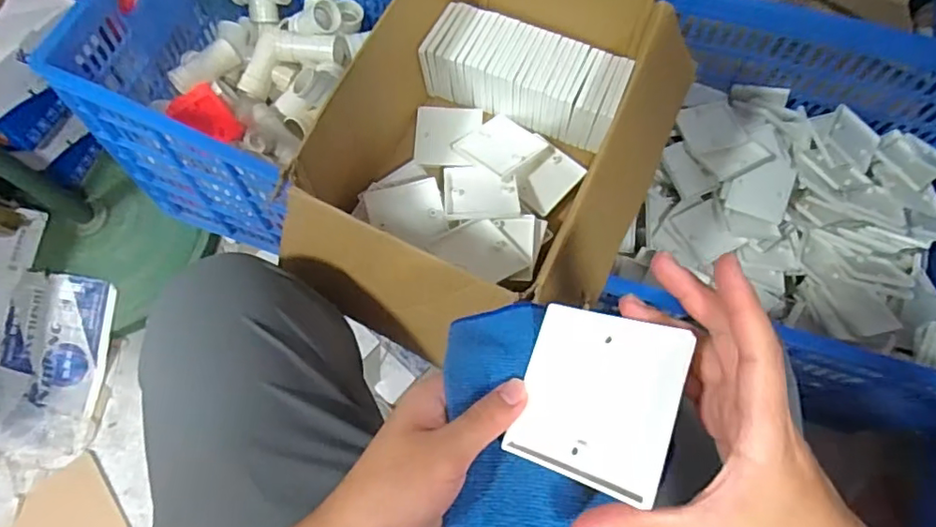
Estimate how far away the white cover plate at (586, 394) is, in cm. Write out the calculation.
Opposite edges: (638, 320), (589, 487)
Real size ≈ 9.0 cm
Size in the image = √((638 − 589)² + (487 − 320)²) = 174 px
Focal length ≈ 580 px
Distance = focal length × real size / size in the image = 580 × 9.0 / 174 = 30.0 cm
